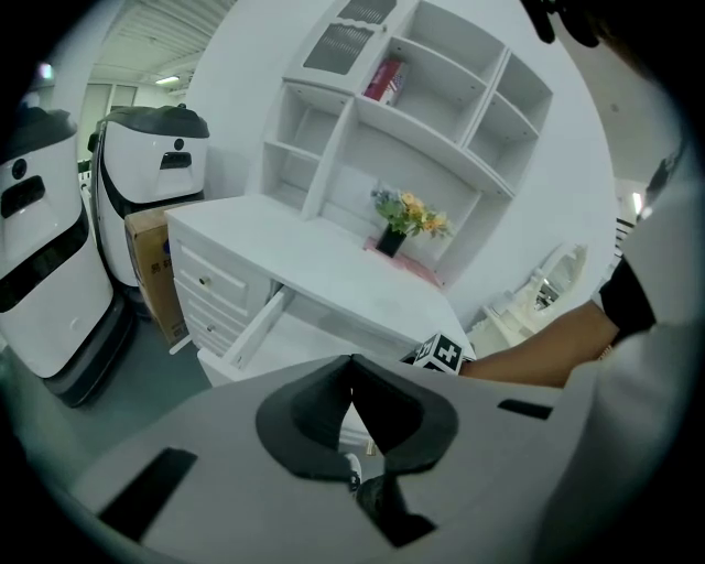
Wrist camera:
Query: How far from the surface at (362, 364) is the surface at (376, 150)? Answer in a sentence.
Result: From the surface at (376, 150) to the surface at (362, 364) it is 88.6 cm.
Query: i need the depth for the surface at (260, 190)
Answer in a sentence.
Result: The camera sees the surface at (260, 190) at a depth of 66.6 cm.
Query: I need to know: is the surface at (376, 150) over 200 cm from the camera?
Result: No
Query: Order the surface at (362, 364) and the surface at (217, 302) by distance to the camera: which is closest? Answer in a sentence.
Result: In the depth comparison of the surface at (362, 364) and the surface at (217, 302), the closer one is the surface at (362, 364).
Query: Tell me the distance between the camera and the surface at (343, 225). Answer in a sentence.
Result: The distance between the lens and the surface at (343, 225) is 85.4 cm.
